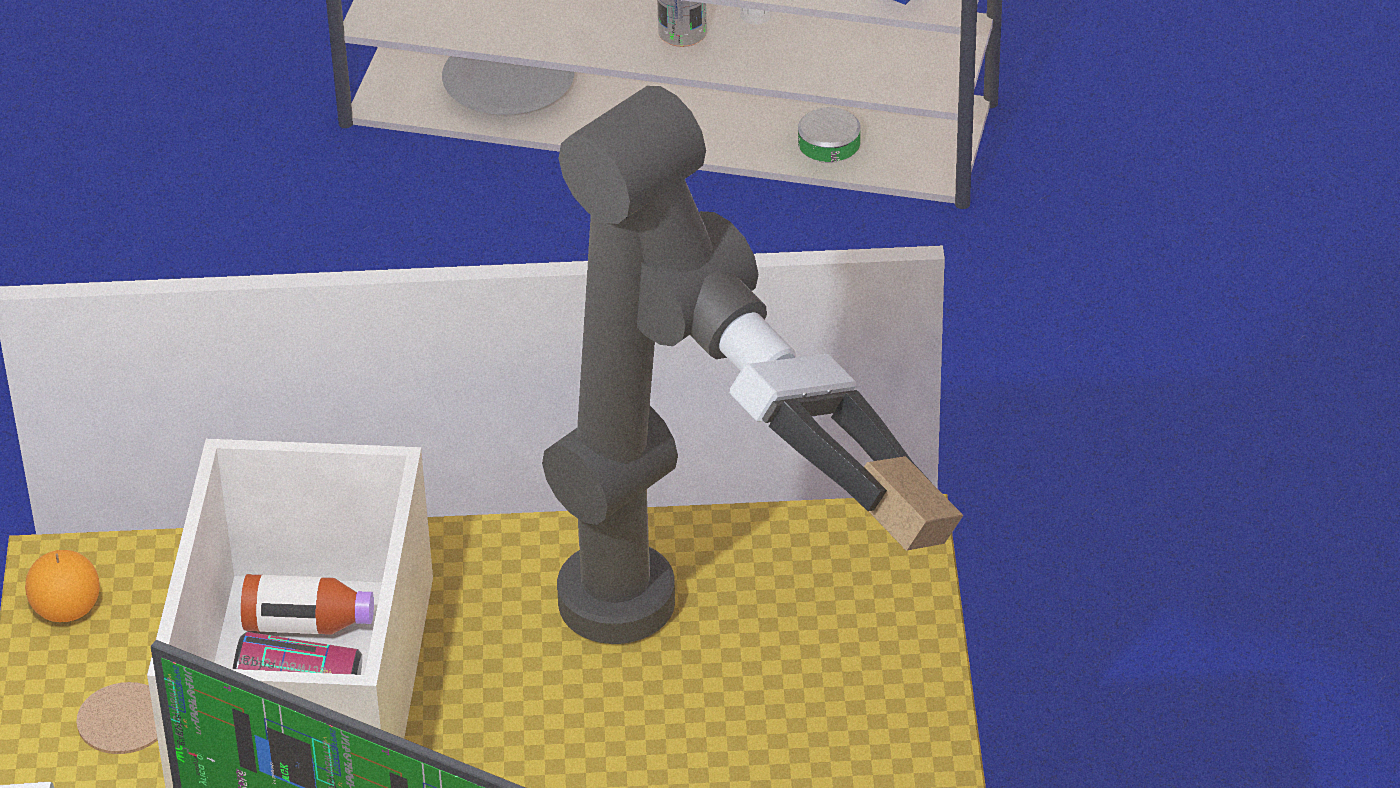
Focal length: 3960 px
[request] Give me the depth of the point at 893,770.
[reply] 3.56 meters.
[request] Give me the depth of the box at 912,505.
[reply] 3.25 meters.
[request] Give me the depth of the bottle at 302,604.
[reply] 3.66 meters.
